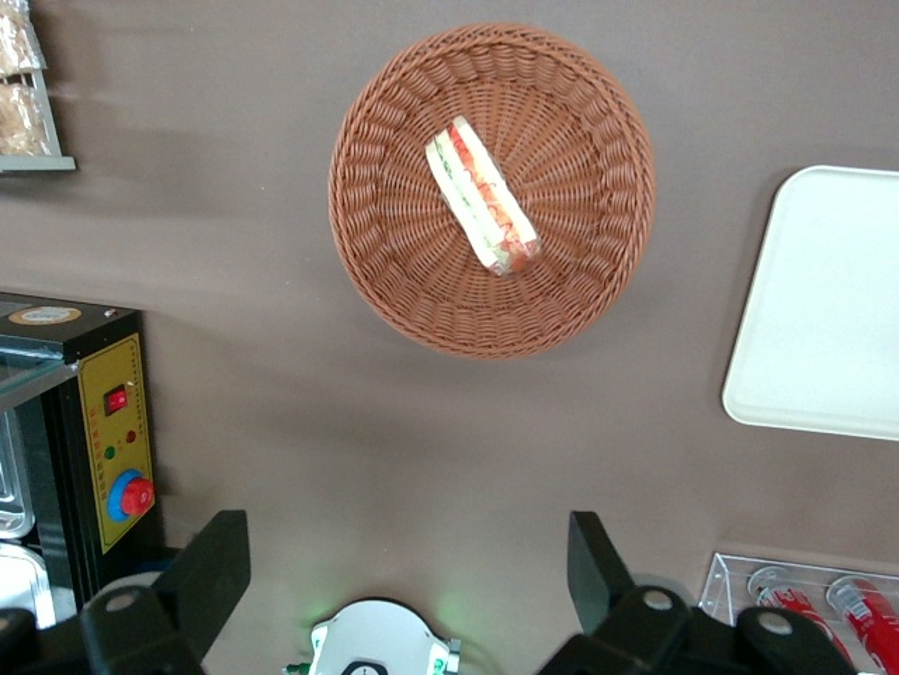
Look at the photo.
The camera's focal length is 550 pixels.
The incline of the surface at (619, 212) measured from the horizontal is 60 deg.
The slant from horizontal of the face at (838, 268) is 1 deg.
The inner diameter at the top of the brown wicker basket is 0.276 m.
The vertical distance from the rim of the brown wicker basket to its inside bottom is 0.045 m.
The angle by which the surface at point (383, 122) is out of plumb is 29 deg.
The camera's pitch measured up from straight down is 19 deg.
